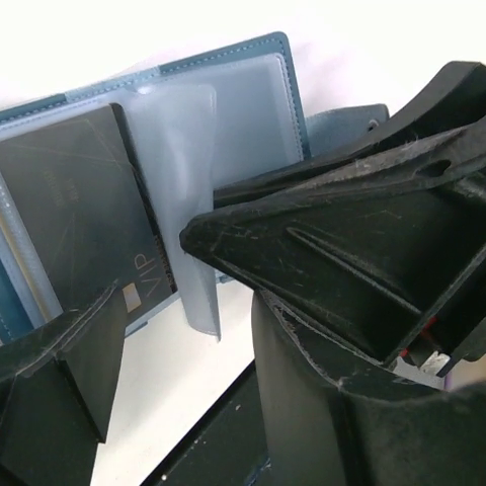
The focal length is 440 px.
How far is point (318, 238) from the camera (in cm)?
14.2
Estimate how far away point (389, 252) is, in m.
0.140
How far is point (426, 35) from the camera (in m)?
0.353
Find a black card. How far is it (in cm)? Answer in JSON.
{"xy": [67, 166], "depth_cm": 16.0}
